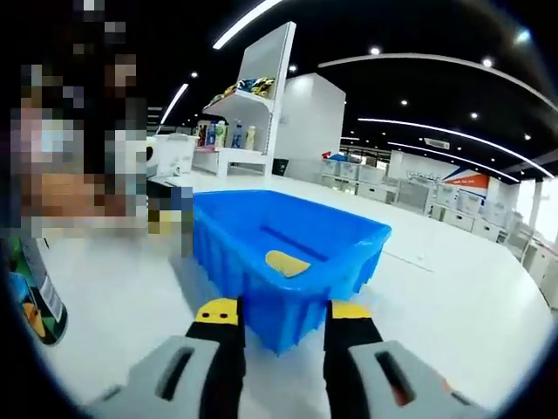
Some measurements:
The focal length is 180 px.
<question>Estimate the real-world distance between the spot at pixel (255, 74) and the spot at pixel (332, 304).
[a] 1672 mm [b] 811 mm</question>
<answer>a</answer>
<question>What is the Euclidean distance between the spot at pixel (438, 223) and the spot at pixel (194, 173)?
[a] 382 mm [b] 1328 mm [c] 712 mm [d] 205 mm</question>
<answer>b</answer>
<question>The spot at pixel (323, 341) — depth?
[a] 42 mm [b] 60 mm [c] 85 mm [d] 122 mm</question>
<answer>d</answer>
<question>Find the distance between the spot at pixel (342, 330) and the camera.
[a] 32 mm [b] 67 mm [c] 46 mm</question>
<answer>b</answer>
